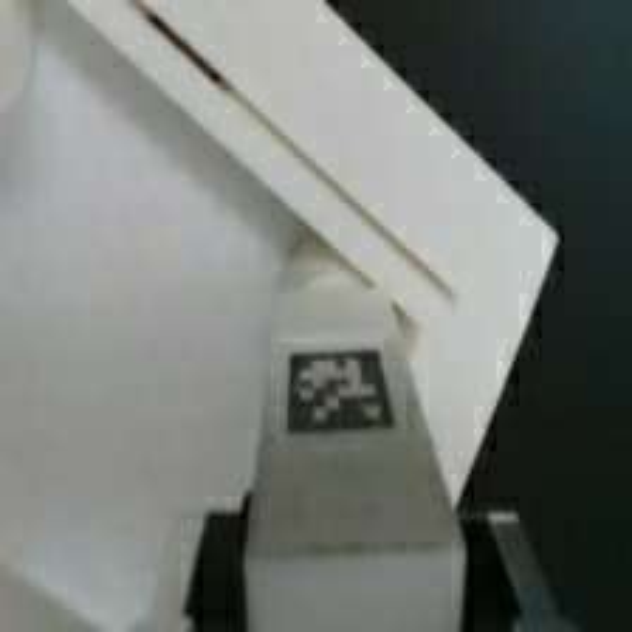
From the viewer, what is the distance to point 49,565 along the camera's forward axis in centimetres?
16.6

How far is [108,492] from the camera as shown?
0.161 metres

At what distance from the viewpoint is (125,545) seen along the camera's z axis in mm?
166

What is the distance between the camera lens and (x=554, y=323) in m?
0.157

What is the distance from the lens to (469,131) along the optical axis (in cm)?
14.3

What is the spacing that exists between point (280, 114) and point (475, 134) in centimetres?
6.7

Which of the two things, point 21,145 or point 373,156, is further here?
point 21,145

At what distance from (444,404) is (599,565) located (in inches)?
3.84

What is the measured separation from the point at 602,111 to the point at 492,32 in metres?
0.040

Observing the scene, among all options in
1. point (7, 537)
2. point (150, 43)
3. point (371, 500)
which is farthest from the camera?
point (7, 537)

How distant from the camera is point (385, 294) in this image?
0.402ft

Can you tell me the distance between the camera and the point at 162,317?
150 mm

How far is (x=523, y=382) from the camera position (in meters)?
0.161

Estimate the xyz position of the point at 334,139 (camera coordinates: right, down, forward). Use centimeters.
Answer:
(0.4, -2.5, 11.5)

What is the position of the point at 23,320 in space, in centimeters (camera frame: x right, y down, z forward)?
(-9.8, 0.2, 14.8)

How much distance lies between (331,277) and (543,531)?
11.8 cm

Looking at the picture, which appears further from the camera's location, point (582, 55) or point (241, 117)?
point (582, 55)

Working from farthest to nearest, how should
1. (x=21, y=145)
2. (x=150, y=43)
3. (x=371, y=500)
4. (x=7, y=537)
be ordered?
(x=7, y=537) > (x=21, y=145) > (x=150, y=43) > (x=371, y=500)

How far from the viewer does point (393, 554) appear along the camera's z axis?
64mm

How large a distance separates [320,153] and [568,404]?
111 mm

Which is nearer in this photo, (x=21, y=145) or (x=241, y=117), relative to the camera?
(x=241, y=117)

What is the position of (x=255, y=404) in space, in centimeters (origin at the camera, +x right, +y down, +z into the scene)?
(-2.3, 1.9, 15.7)

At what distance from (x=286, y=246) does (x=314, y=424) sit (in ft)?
0.234
